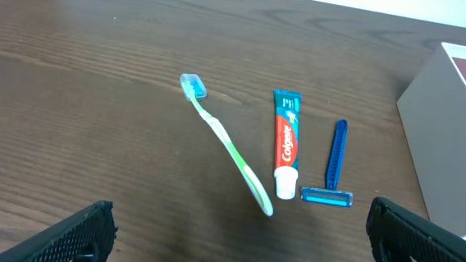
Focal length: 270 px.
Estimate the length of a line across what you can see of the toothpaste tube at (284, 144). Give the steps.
Actual span ≈ 2.1 cm
Opposite edges: (276, 144), (297, 144)
Span in pixels = 297 − 276 = 21 px
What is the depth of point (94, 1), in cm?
46.0
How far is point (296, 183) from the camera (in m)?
0.255
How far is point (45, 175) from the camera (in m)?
0.235
